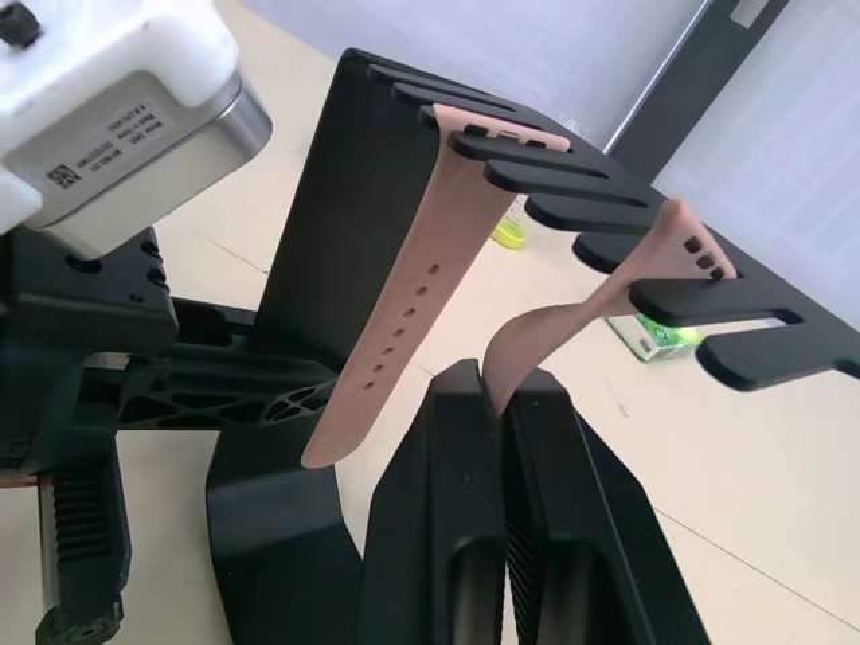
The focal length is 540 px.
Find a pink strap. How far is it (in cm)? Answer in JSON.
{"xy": [679, 249], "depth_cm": 6.5}
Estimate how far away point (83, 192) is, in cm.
7.9
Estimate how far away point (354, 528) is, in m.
0.223
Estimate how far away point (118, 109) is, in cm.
7.1
